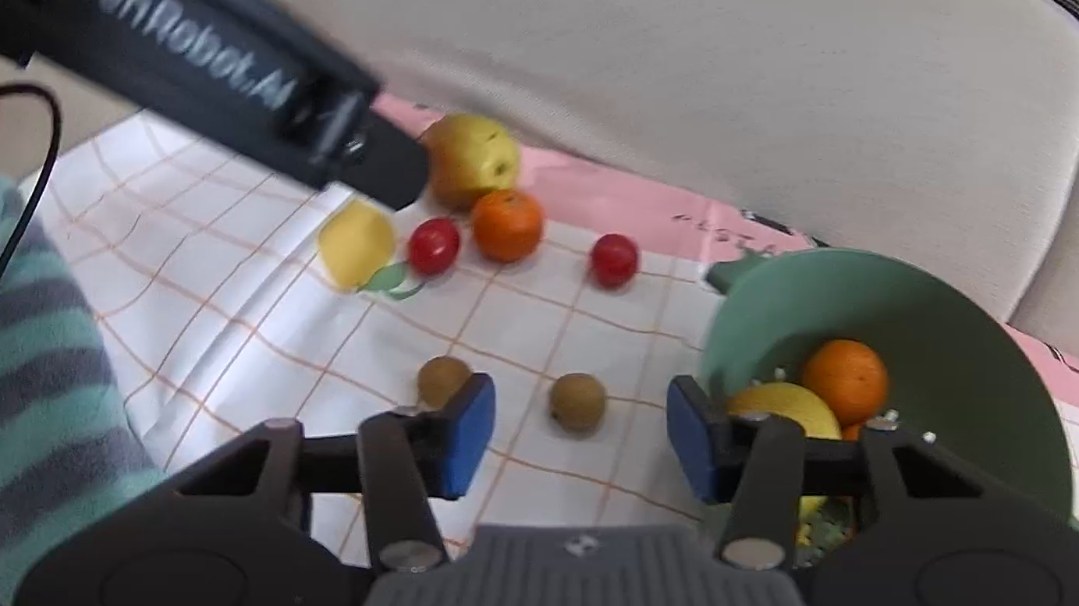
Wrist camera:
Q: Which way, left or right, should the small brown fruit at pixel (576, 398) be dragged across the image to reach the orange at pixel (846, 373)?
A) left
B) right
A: B
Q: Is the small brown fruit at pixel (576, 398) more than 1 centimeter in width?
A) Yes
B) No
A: A
